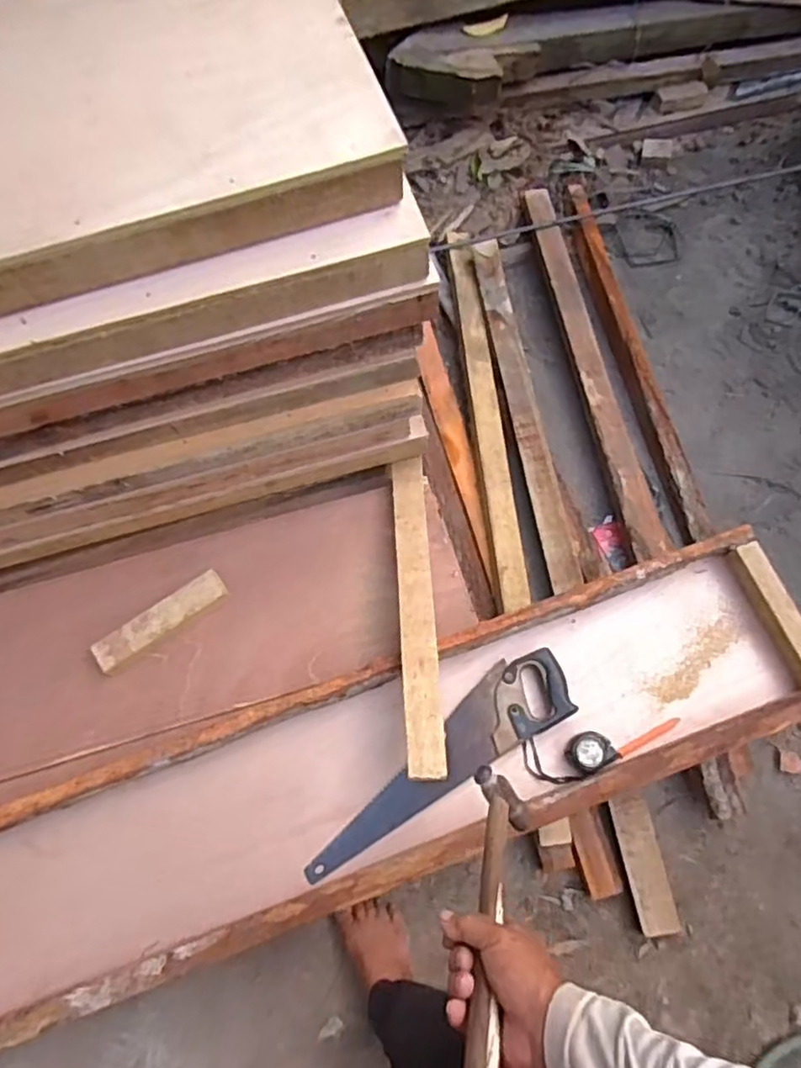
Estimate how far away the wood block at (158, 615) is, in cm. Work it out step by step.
Edges: (95, 663), (222, 580)
True size: about 25.4 cm
Apparent size = sqrt((222 - 95)^2 + (663 - 580)^2) = 152 px
Focal length: about 650 px
Distance = focal length * true size / apparent size = 650 * 25.4 / 152 = 108.6 cm
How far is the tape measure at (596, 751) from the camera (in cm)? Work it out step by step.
Edges: (570, 765), (608, 739)
True size: about 7.3 cm
Apparent size = sqrt((608 - 570)^2 + (765 - 739)^2) = 46 px
Distance = focal length * true size / apparent size = 650 * 7.3 / 46 = 103.2 cm
